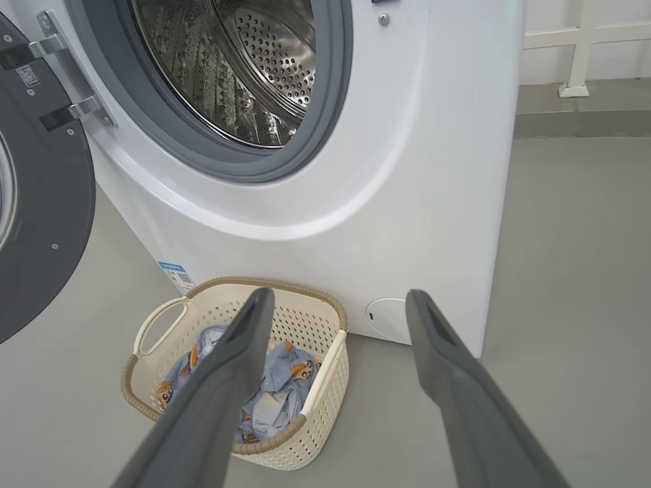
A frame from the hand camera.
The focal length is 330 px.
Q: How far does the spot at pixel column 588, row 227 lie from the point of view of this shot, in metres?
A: About 0.623 metres
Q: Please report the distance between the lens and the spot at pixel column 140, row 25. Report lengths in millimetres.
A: About 398 millimetres
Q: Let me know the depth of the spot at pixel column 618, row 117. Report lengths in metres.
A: About 0.793 metres
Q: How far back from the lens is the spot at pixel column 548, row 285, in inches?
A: About 21.5 inches
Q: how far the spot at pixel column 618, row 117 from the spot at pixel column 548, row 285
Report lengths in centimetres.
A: About 57.3 centimetres
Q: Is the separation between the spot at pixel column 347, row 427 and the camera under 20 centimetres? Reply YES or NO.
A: NO
